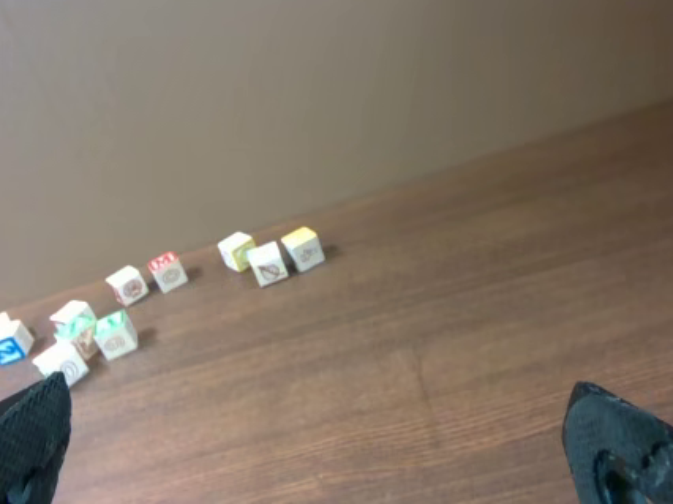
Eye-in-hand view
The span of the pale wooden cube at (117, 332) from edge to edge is 34 millimeters.
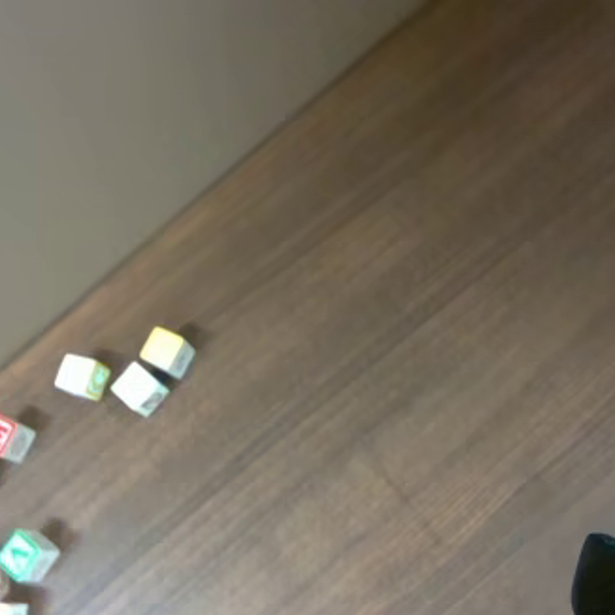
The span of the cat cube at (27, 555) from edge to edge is 39 millimeters.
